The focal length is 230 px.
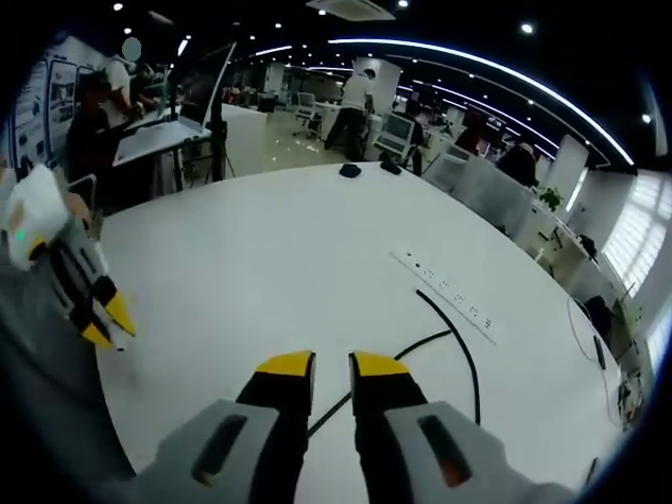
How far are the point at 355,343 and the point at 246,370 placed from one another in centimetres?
15.0

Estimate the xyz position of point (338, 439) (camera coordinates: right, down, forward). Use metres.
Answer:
(0.002, 0.210, 0.186)

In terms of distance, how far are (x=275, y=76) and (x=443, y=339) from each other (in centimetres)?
643.5

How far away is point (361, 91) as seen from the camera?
9.620ft

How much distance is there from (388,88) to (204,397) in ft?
20.47

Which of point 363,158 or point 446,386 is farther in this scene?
point 363,158

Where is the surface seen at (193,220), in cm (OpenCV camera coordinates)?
(-30.9, -7.0, 41.6)

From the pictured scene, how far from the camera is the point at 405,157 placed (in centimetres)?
258.6

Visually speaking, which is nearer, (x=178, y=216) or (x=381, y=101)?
(x=178, y=216)

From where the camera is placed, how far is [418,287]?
0.41 meters

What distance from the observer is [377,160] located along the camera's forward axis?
130.03 inches

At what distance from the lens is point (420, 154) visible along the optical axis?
2840 mm

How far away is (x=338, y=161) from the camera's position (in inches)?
128.59

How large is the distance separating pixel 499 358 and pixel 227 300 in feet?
1.57

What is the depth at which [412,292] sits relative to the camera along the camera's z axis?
0.39m

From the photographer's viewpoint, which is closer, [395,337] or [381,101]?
[395,337]

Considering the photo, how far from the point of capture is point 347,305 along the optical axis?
34.2 cm

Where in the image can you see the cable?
[462, 343]
